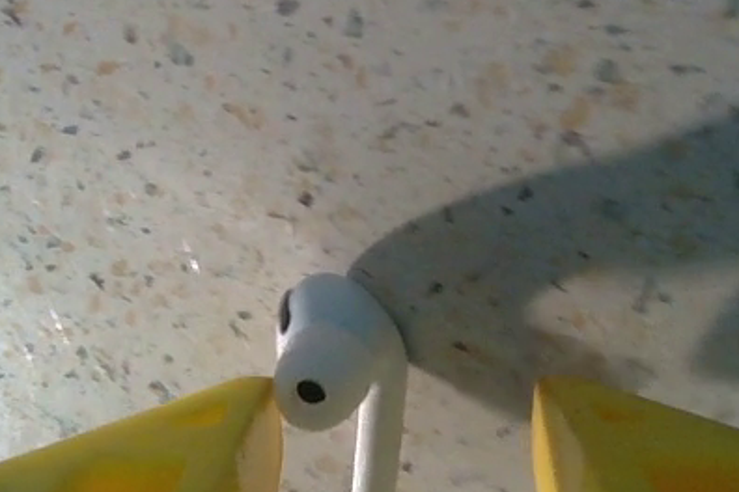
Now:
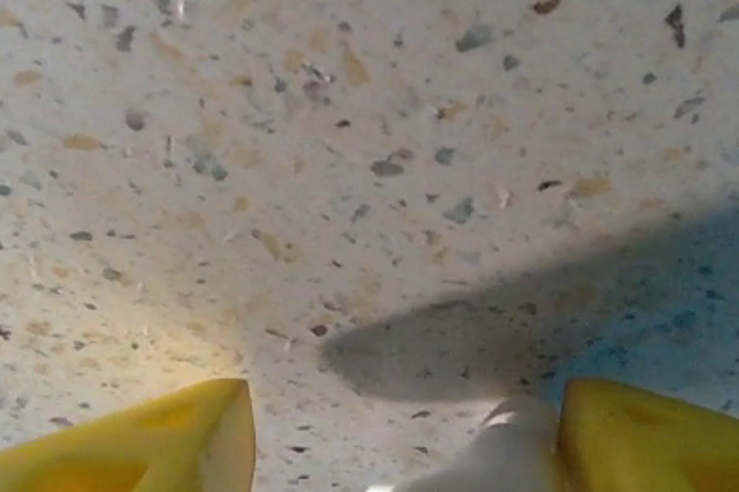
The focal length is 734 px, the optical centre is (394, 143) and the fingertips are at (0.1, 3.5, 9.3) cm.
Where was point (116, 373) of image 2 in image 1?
[180, 308]
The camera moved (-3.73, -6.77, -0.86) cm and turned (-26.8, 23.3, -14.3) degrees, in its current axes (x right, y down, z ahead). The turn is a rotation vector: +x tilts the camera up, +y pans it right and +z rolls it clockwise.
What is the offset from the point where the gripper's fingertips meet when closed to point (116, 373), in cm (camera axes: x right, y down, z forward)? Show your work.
Same point in image 1: (180, 308)
Lens distortion: small
Without the rotation = (180, 308) rotated by (26.8, -23.3, 14.3) degrees = (-224, -169)
Shift in y = -169 − 373 = -542 px
Pixels from centre = -169 − 143 = -312 px
Depth = (focal length × move down − pixels from centre × move ahead) ÷ shift = (734 × (-6.77) − (-312) × (-0.86)) ÷ (-542) = (-4969.18 − 268.32) ÷ (-542) = -5237.5 ÷ (-542) = 9.7 cm
Right of the camera = (x − centre x) × depth ÷ focal length = (116 − 394) × 9.7 ÷ 734 = -3.7 cm
Down from the camera = (y − centre y) × depth ÷ focal length = (373 − 143) × 9.7 ÷ 734 = 3.0 cm
Offset = (right, down, depth) − fingertips = (-3.7, 3.0, 9.7) − (0.1, 3.5, 9.3) = (-3.8, -0.5, 0.4) cm
Between the fingers? maybe
